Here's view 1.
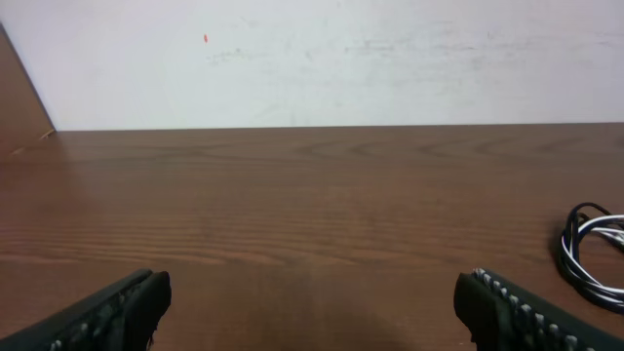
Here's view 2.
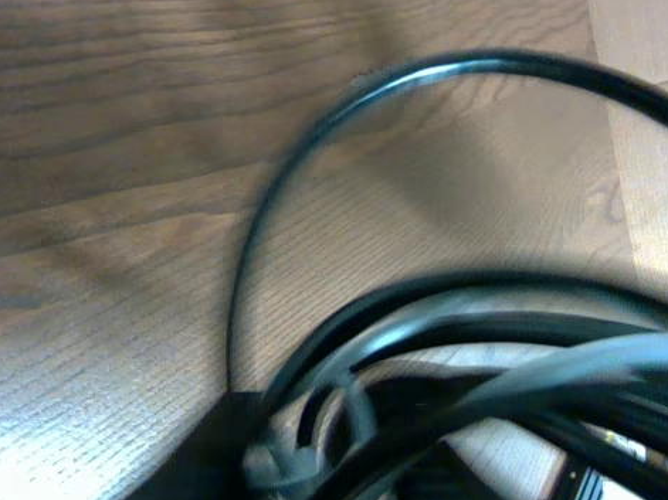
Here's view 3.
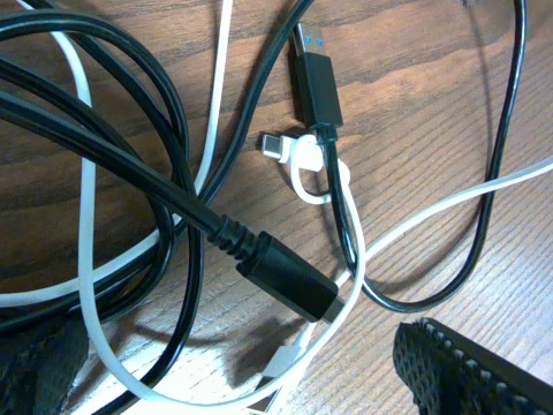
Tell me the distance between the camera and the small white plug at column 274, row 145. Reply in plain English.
I'd say 0.135 meters.

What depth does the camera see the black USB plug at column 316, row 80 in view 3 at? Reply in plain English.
Approximately 0.141 meters.

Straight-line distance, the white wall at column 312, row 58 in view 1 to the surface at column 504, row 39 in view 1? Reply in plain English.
They're about 0.323 meters apart.

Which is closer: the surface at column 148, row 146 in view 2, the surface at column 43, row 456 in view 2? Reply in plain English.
The surface at column 43, row 456 in view 2 is closest.

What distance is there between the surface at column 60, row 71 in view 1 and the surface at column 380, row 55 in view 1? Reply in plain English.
I'd say 0.579 meters.

